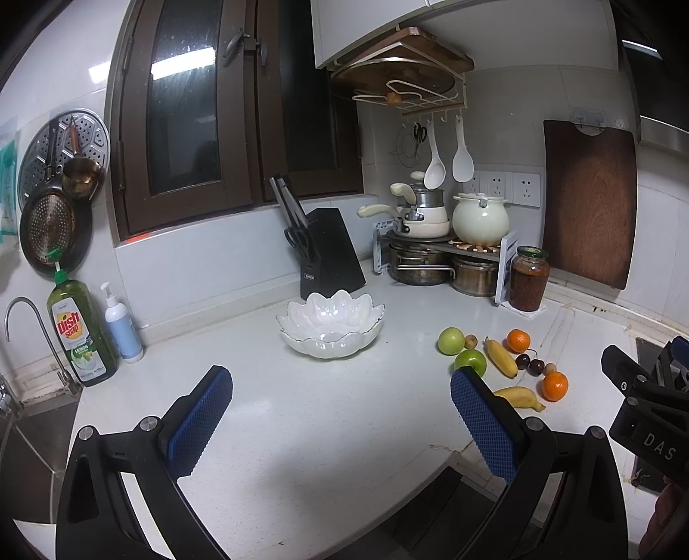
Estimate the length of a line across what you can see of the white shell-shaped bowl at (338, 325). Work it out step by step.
Real size ≈ 18.4 cm
Edges: (281, 330), (381, 319)
Size in the image = sqrt((381 - 281)^2 + (330 - 319)^2) = 101 px
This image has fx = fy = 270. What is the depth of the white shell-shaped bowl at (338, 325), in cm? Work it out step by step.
Depth = focal length * real size / size in the image = 270 * 18.4 / 101 = 49.2 cm
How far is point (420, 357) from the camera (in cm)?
43.4
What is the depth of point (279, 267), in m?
0.69
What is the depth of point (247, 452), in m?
0.27
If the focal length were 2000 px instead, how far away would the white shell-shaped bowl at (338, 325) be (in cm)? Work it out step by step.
Depth = focal length * real size / size in the image = 2000 * 18.4 / 101 = 364.4 cm
